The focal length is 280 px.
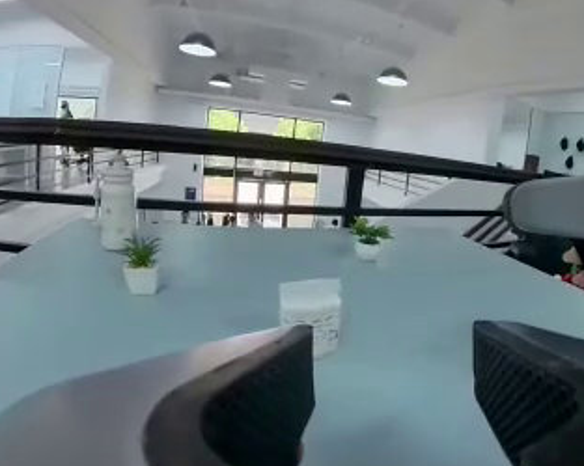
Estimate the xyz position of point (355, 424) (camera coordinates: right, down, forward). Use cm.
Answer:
(4.9, 18.8, 25.2)

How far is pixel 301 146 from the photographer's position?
88.7 centimetres

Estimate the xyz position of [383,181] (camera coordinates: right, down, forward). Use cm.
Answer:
(200.6, -114.6, 604.3)

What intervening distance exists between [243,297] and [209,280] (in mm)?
85

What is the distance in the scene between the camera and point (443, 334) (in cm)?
37.1

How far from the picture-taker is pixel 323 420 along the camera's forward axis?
26.1 cm

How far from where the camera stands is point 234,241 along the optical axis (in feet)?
2.424

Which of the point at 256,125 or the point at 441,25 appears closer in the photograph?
the point at 441,25

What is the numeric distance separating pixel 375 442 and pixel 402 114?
657.9 cm

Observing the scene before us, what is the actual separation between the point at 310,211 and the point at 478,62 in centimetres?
454.3

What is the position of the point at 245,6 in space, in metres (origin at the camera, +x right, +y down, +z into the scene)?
(-1.142, -3.963, 4.378)

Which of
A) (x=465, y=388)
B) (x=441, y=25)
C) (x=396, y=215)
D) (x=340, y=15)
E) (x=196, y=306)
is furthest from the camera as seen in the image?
(x=340, y=15)

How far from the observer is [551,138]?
362.7cm

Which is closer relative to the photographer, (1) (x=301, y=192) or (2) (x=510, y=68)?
(2) (x=510, y=68)

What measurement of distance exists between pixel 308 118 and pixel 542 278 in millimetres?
6613

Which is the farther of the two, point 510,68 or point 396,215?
point 510,68

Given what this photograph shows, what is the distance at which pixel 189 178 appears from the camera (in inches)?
286.05

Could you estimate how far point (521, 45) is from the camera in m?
2.498

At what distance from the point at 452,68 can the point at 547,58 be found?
1.955m

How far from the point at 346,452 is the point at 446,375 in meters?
0.157

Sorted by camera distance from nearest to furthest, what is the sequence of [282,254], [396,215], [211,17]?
[282,254] < [396,215] < [211,17]

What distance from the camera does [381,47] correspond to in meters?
4.822

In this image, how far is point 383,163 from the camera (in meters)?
0.944
